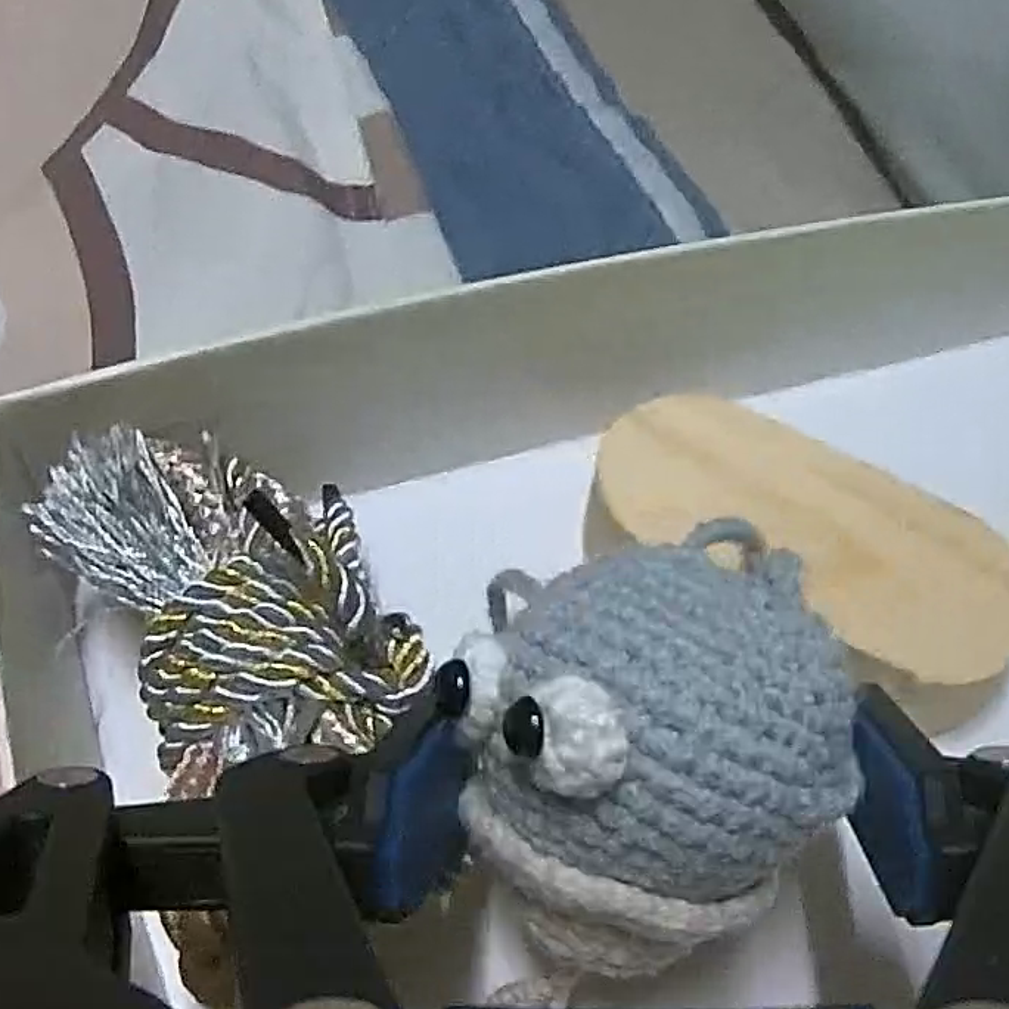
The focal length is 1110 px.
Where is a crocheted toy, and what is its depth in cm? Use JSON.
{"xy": [661, 733], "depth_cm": 11.9}
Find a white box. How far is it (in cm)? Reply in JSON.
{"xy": [514, 320], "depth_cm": 20.4}
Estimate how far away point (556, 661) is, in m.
0.12
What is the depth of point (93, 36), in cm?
27.7
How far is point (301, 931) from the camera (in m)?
0.07
